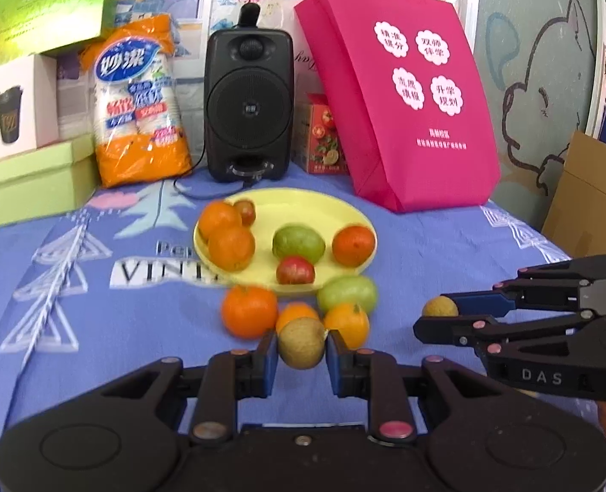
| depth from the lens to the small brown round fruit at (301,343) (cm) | 14.0 |
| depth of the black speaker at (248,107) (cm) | 40.6 |
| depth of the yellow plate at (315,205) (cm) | 39.0 |
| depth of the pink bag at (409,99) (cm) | 42.4 |
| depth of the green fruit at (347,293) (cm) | 22.5 |
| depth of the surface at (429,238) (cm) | 36.6 |
